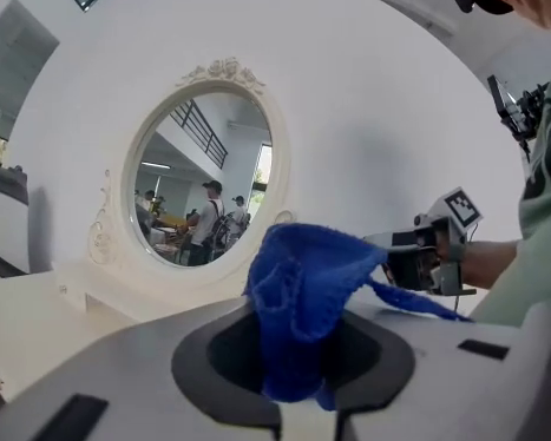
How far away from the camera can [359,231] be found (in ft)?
1.44

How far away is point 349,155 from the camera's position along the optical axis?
456 millimetres

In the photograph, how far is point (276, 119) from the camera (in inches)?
17.33

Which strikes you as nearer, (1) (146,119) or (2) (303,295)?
(2) (303,295)

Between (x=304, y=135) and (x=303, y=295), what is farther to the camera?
(x=304, y=135)

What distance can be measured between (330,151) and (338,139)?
0.147ft

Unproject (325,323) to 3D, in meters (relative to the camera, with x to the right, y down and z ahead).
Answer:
(0.024, 0.053, 0.083)

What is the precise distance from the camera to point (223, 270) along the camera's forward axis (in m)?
0.42

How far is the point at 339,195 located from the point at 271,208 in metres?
0.18

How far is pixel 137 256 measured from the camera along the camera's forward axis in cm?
45.0

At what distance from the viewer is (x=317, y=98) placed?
1.551 feet

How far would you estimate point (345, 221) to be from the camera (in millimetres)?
445

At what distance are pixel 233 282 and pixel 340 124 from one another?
0.53 meters

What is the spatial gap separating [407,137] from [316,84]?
341 millimetres

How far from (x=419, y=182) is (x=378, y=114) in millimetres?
247

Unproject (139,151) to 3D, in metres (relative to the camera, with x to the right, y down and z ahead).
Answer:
(-0.467, -0.227, 0.506)

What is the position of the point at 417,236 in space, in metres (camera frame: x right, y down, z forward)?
(0.209, 0.027, 0.221)

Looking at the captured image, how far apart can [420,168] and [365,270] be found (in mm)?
557

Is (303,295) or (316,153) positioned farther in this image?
(316,153)

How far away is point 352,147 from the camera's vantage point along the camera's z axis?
1.496 ft

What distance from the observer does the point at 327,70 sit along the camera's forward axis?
47.6 cm
